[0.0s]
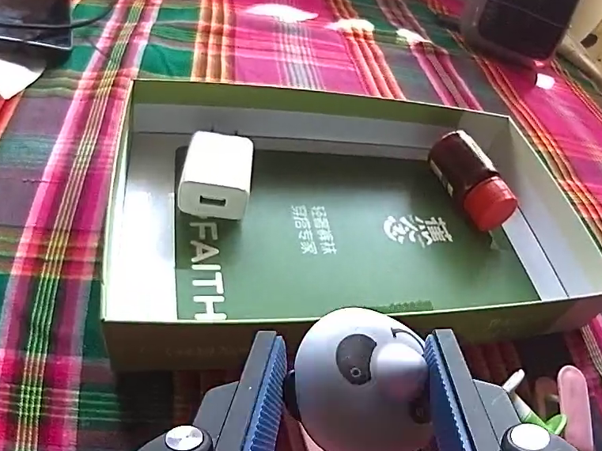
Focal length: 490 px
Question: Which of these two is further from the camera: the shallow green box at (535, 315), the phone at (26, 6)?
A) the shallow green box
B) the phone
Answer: B)

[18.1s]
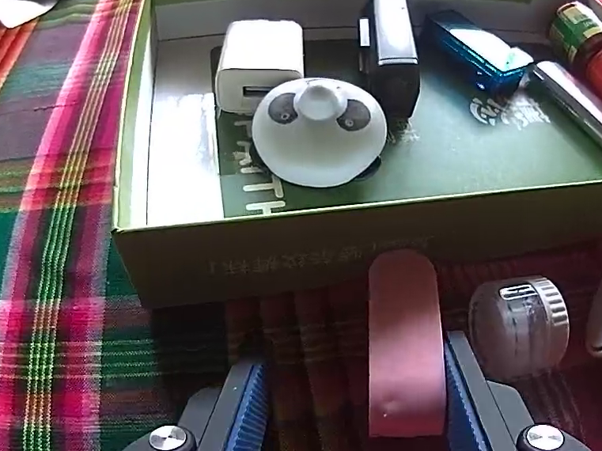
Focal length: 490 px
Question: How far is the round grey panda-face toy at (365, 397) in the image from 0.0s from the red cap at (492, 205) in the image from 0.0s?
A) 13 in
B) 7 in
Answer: B)

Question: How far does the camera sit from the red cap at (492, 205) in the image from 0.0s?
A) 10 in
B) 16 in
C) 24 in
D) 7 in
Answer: A)

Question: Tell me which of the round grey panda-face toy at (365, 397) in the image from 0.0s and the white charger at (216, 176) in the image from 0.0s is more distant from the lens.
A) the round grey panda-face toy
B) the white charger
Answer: B)

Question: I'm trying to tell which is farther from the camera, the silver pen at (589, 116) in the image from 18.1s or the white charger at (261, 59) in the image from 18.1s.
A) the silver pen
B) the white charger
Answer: A)

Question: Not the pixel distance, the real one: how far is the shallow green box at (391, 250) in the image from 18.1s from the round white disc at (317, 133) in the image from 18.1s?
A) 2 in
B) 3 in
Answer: A)

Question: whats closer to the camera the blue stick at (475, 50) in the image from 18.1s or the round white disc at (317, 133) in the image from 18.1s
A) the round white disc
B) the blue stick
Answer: A)

